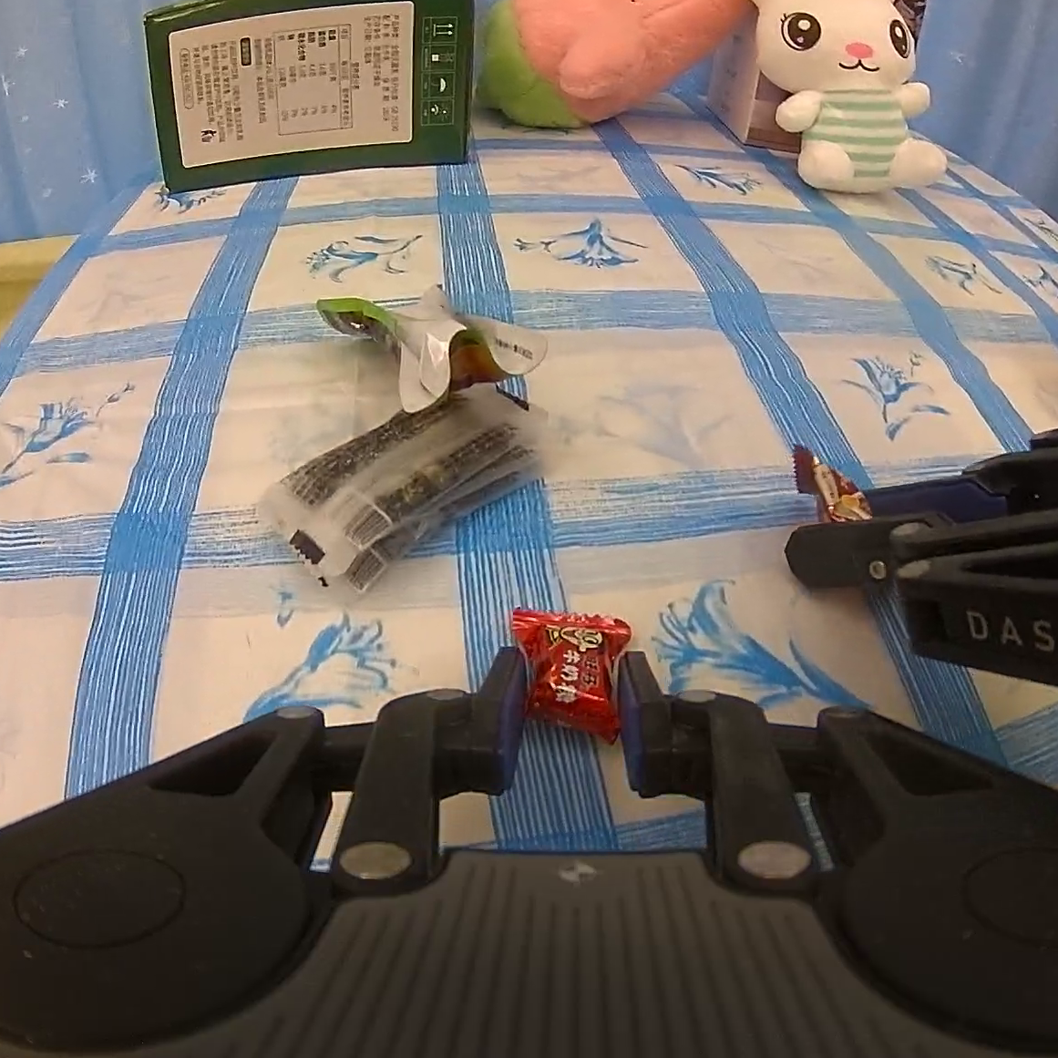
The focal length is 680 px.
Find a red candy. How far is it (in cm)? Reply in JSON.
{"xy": [571, 677], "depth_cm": 15.1}
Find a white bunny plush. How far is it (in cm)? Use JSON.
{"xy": [854, 80], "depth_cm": 36.9}
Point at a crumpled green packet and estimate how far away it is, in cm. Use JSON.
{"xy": [435, 344], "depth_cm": 17.6}
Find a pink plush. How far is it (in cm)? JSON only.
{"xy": [621, 35], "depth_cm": 38.2}
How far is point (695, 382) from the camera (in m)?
0.26
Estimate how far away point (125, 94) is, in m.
0.64
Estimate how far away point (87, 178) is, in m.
0.72
